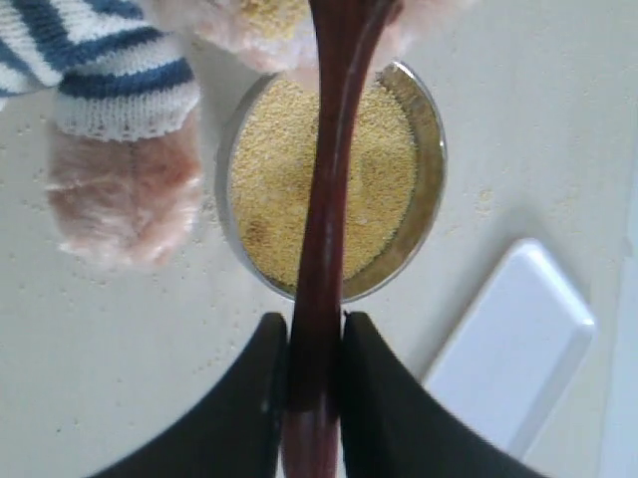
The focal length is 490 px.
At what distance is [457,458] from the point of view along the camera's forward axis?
0.063 metres

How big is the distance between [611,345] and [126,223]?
1.945 ft

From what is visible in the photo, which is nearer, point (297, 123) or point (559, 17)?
point (297, 123)

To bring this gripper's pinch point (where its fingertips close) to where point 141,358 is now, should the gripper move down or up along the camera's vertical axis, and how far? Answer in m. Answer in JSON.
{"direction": "down", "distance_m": 0.049}

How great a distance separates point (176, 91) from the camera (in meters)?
0.158

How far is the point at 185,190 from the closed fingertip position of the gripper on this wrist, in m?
0.072

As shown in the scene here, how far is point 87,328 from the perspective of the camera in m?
0.267

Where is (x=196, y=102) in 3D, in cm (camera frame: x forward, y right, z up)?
(16.6, -4.0, 3.9)

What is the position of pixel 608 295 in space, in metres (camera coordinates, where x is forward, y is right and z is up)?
(0.540, 0.317, -0.084)

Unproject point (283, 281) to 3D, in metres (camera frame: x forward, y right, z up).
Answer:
(0.266, -0.018, -0.034)

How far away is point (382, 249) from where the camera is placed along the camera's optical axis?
0.299 metres

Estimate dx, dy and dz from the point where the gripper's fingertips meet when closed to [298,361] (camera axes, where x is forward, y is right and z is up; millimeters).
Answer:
(-17, -3, 2)

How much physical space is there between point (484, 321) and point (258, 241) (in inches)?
10.59

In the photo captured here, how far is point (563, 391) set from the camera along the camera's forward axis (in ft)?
1.681

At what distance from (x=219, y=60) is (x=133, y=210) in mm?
151

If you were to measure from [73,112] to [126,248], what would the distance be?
4.4 cm

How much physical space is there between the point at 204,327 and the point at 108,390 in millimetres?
62

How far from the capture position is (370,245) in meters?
0.296

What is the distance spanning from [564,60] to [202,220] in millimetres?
338

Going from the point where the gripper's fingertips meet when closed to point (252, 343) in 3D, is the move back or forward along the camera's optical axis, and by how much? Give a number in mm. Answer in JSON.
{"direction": "back", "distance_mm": 21}

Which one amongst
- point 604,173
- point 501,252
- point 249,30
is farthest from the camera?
point 604,173

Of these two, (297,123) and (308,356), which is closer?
(308,356)

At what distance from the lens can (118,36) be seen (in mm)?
140

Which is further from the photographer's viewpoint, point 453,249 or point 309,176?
point 453,249

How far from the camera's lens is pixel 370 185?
295mm

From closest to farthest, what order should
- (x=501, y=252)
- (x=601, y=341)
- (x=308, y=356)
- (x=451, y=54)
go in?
(x=308, y=356)
(x=451, y=54)
(x=501, y=252)
(x=601, y=341)

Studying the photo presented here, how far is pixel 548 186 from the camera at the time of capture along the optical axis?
1.467 feet
